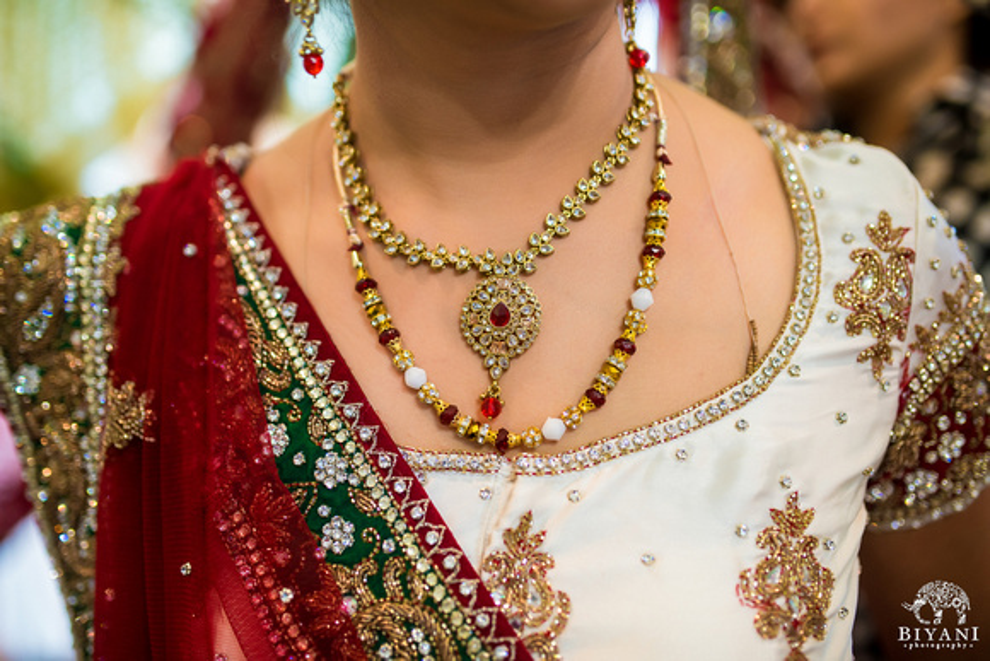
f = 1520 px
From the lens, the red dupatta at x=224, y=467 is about 61.3 cm away.
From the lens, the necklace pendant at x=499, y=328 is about 62.8 cm away.
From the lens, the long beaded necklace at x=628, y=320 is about 62.4 cm away.
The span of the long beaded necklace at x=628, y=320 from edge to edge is 12.4 cm.
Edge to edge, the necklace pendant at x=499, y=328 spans 3.2 cm.
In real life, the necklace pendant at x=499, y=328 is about 5.9 cm long.
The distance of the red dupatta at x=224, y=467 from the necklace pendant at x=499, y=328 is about 12.5 cm.
